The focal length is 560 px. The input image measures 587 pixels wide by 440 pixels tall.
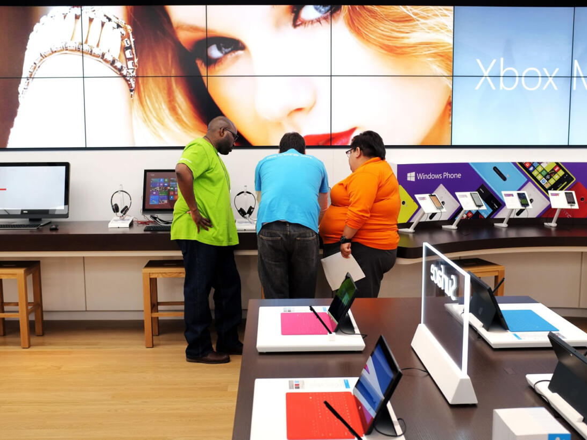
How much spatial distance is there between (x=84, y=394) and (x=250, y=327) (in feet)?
5.40

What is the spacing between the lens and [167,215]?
175 inches

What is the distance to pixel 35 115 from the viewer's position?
174 inches

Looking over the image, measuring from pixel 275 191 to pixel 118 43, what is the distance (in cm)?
201

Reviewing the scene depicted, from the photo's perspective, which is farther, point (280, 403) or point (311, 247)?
point (311, 247)

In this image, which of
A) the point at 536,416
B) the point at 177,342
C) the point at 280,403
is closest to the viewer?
the point at 536,416

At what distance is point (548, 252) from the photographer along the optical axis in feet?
14.6

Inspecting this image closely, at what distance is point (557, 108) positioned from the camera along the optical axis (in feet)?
15.1

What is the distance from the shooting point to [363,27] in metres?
4.46

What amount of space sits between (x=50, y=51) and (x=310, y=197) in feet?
8.18

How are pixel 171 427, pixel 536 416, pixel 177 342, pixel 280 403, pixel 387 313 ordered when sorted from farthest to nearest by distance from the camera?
pixel 177 342 > pixel 171 427 > pixel 387 313 > pixel 280 403 > pixel 536 416

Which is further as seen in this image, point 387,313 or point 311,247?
point 311,247

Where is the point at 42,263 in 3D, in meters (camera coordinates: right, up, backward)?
(-1.99, -0.35, -4.44)

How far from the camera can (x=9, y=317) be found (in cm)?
425

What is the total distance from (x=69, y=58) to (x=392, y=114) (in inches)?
102

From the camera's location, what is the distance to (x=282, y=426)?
4.51ft

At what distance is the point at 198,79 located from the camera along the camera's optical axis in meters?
4.40

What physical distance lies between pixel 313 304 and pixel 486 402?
0.98 metres

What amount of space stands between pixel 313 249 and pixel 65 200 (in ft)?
6.82

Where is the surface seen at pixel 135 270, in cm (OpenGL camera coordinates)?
(-126, -41, -446)

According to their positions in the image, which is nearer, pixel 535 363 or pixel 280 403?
pixel 280 403

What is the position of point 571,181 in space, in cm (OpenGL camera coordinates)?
(227, 31, -455)

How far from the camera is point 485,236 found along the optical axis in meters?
4.00
